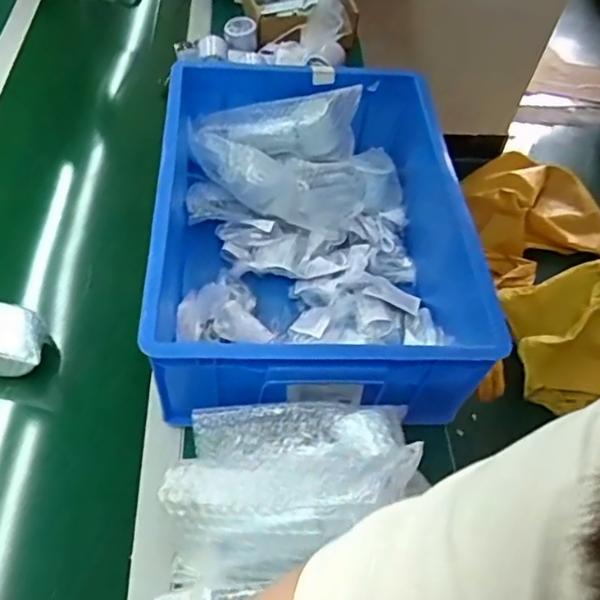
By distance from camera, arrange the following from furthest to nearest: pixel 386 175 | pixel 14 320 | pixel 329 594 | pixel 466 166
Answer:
pixel 466 166 > pixel 386 175 > pixel 14 320 > pixel 329 594

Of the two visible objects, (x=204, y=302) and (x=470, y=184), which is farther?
(x=470, y=184)

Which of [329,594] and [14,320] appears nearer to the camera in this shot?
[329,594]

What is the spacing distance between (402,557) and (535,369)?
142.3 cm

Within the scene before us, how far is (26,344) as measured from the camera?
0.62m

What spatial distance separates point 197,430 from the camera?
552mm

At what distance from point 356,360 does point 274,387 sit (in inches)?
3.41

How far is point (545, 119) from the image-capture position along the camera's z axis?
2.33m

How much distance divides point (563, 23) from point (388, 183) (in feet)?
6.54

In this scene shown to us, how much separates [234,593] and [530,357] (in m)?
1.27

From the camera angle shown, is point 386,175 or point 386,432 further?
point 386,175

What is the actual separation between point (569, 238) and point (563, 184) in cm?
23.6

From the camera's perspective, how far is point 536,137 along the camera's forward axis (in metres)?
2.32

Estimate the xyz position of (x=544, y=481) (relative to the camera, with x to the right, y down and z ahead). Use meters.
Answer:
(0.080, 0.060, 0.194)

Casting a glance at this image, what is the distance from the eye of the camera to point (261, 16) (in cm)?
108.6

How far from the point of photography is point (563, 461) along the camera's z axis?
7.61 inches

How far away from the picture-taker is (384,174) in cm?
79.7

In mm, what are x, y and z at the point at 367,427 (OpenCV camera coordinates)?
(61, 116, 530)

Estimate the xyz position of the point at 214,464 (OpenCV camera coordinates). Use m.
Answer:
(-0.070, 0.133, 0.468)

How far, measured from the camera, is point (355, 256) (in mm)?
755

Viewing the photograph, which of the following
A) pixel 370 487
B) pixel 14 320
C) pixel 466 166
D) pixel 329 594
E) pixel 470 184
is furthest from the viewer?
pixel 466 166

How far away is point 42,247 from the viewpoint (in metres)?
1.61

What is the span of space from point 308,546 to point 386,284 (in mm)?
400
